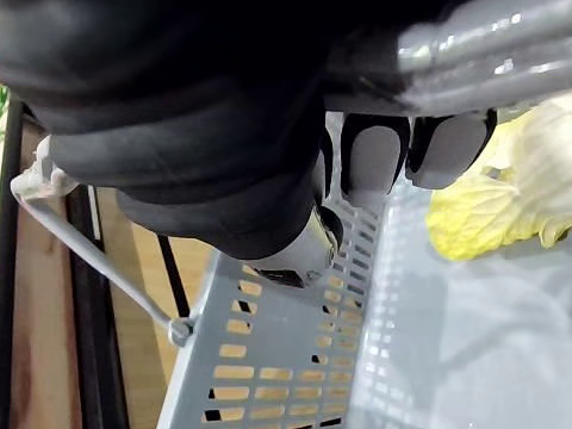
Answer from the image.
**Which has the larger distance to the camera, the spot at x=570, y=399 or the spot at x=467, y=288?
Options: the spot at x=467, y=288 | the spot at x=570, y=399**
the spot at x=467, y=288

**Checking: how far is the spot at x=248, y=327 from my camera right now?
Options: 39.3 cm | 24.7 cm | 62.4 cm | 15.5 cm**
24.7 cm

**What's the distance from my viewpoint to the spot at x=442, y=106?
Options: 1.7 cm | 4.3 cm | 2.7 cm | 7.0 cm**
7.0 cm

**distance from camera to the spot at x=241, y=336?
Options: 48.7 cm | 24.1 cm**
24.1 cm

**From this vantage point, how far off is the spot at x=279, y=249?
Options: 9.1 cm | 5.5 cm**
9.1 cm

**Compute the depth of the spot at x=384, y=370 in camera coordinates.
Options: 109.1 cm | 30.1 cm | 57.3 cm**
30.1 cm

